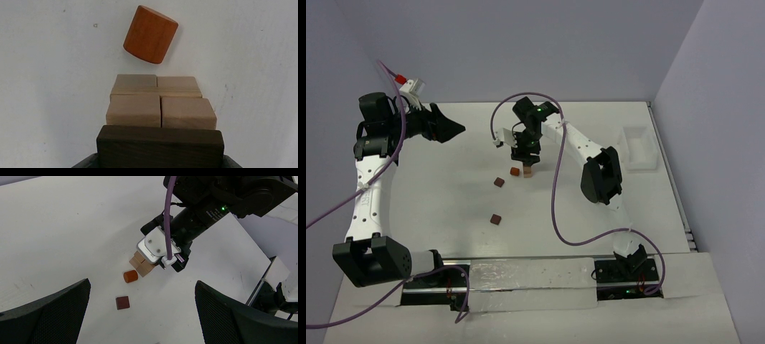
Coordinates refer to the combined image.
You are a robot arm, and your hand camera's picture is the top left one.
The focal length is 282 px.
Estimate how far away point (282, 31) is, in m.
0.210
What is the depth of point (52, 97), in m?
0.223
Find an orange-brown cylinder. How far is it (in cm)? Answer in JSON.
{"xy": [151, 34], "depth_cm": 17.9}
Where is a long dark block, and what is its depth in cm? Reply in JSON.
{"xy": [160, 158], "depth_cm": 13.8}
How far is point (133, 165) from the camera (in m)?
0.141
